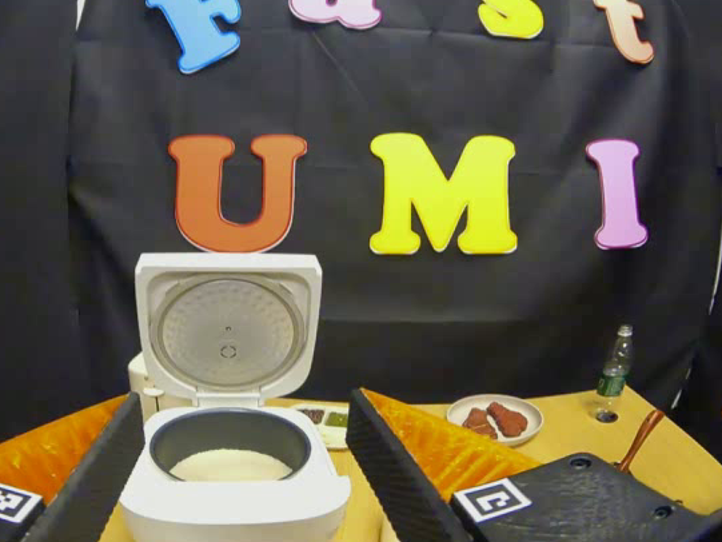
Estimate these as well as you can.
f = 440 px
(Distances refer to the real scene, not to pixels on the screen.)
Going straight from the point at (566, 10) to the point at (183, 377) covers 121.8 centimeters.
The point at (351, 335) sits 88.7 centimeters from the camera.
Given the point at (340, 180) and the point at (75, 473), the farther one from the lens is the point at (340, 180).
The camera sees the point at (566, 10) at a depth of 80.4 centimeters.
In camera coordinates, the point at (70, 369) has a depth of 80.0 centimeters.
The range offset of the point at (158, 207) beyond the point at (183, 377) is 33.1 centimeters.
The real-world distance between the point at (340, 180) and the point at (70, 369) is approximately 79.1 centimeters.
A straight line from the point at (158, 207) to the point at (75, 473) would be 86.2 centimeters long.
